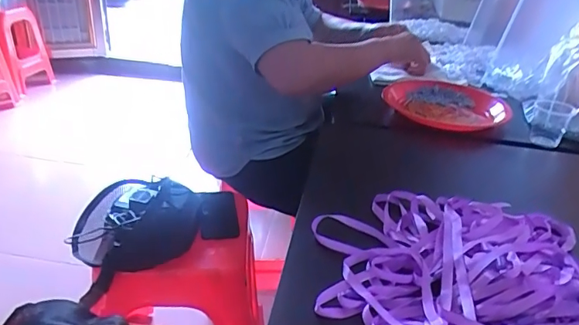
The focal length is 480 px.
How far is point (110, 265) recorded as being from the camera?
2.951ft

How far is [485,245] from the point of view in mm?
503

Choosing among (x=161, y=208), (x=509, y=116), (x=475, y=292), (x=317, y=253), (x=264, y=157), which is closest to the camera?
(x=475, y=292)

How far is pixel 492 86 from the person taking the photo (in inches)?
43.88

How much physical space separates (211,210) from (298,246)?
0.577 metres

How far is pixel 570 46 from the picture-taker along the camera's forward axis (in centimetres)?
88.4

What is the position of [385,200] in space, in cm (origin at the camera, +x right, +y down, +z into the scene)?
(12.5, 5.0, 63.3)

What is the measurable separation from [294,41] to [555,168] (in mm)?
568

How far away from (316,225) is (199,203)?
559 mm

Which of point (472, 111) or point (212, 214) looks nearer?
point (472, 111)

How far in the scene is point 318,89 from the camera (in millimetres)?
1080

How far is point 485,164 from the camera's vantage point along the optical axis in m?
0.926

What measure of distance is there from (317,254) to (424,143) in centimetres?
47.4

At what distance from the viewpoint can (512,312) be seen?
0.437m

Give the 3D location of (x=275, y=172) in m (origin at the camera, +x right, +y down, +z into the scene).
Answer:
(-0.034, 0.025, 1.189)

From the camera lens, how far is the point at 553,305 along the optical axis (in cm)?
43.6

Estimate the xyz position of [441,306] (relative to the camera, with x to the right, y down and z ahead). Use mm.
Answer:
(141, 133, 449)

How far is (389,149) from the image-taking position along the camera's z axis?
94.7 centimetres

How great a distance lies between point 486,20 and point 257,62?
2.611 ft

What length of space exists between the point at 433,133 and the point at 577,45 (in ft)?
0.966

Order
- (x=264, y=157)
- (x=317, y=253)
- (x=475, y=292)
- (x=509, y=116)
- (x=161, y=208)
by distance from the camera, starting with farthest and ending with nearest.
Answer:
(x=264, y=157) → (x=161, y=208) → (x=509, y=116) → (x=317, y=253) → (x=475, y=292)

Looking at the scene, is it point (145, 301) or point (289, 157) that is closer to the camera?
point (145, 301)

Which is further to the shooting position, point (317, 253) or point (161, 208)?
point (161, 208)
